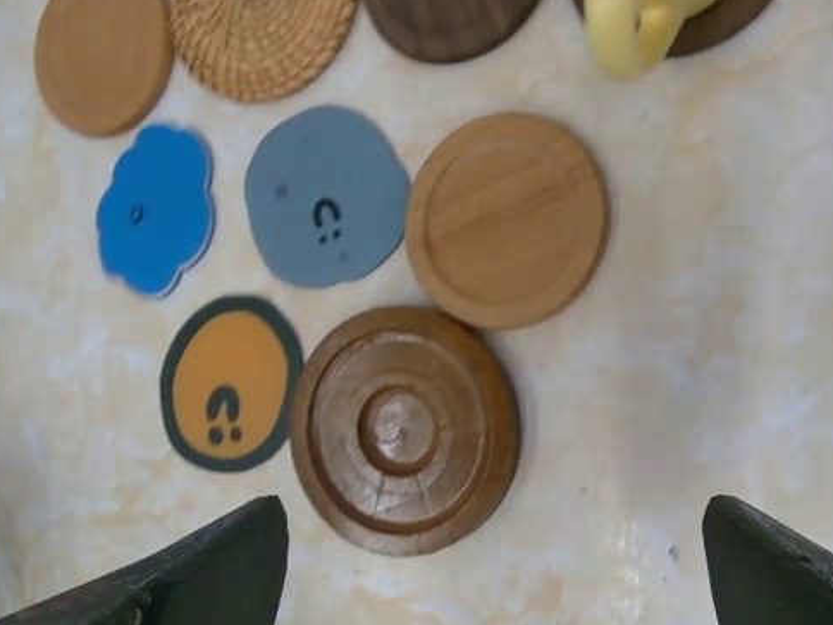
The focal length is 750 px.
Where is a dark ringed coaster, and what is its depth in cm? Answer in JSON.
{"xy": [403, 429], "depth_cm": 33.1}
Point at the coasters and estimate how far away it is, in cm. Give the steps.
Location: (505, 219)
Edge pixels: (508, 112), (508, 327)
Size in the image = 327 - 112 = 215 px
True size ~ 9.0 cm
Distance from the camera = focal length * true size / size in the image = 750 * 9.0 / 215 = 31.4 cm
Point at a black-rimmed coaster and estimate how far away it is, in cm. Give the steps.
Location: (229, 381)
Edge pixels: (210, 468), (246, 296)
Size in the image = sqrt((246 - 210)**2 + (468 - 296)**2) = 176 px
True size ~ 8.8 cm
Distance from the camera = focal length * true size / size in the image = 750 * 8.8 / 176 = 37.5 cm
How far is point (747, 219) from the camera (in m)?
0.285
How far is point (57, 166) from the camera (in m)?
0.403
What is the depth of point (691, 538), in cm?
29.6
